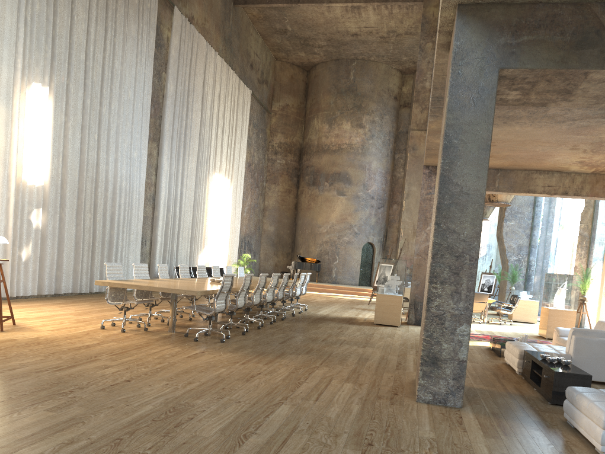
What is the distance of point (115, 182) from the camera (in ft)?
45.4

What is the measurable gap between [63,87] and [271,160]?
16599 millimetres

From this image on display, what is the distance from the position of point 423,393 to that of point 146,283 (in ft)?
15.5

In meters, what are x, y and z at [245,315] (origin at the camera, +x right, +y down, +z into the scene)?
(-1.16, 1.79, 10.50)

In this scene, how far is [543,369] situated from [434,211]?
2.26 meters

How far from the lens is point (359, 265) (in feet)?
87.5

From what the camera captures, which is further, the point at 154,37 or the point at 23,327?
the point at 154,37

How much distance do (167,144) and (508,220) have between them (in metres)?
11.7

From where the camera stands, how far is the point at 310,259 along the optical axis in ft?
84.3

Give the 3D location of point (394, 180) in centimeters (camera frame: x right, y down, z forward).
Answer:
(488, -243, 2826)

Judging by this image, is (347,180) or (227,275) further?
(347,180)

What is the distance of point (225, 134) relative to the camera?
21.4 m

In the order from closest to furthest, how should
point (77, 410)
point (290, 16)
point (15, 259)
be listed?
1. point (77, 410)
2. point (15, 259)
3. point (290, 16)

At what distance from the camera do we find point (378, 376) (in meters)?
6.08

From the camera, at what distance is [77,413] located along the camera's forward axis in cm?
378

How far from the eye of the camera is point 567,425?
15.1ft

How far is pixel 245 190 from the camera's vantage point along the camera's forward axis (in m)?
24.8

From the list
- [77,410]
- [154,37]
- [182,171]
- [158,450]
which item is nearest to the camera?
[158,450]

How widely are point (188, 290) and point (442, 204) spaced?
3.78m

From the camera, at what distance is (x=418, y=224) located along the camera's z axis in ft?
41.7

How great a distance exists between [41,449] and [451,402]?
11.9 feet

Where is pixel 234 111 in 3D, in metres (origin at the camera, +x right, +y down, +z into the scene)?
(-2.78, -4.69, 22.30)

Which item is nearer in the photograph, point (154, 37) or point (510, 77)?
point (510, 77)
